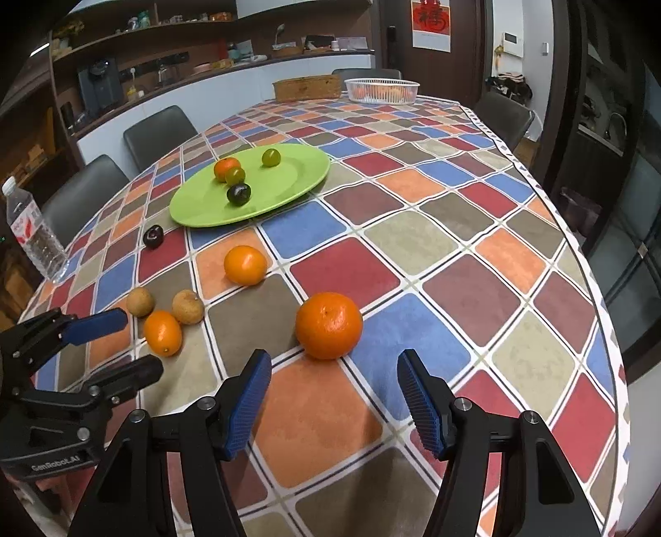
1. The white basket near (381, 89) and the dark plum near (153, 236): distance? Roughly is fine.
735 mm
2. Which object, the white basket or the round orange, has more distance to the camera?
The white basket
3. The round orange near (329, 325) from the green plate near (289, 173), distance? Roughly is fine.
252 mm
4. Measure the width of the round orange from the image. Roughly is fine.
39 mm
